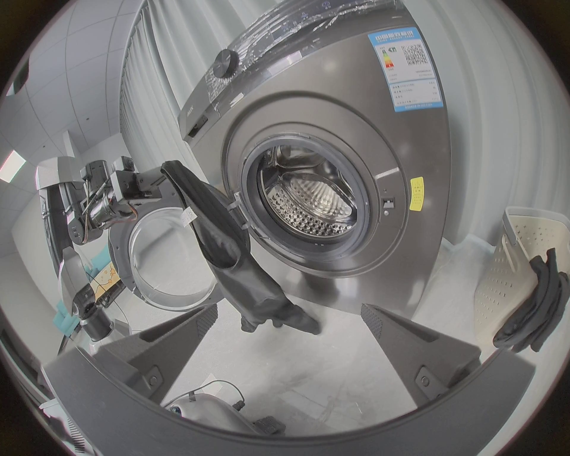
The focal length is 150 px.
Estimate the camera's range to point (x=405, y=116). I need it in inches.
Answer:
~5.4 inches
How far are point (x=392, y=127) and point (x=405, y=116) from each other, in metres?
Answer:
~0.023 metres
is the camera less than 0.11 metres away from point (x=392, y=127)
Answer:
no
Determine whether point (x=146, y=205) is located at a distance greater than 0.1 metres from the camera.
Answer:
yes
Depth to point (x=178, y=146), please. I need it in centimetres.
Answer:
~113.5 centimetres
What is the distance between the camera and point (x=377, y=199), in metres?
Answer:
~0.237 metres
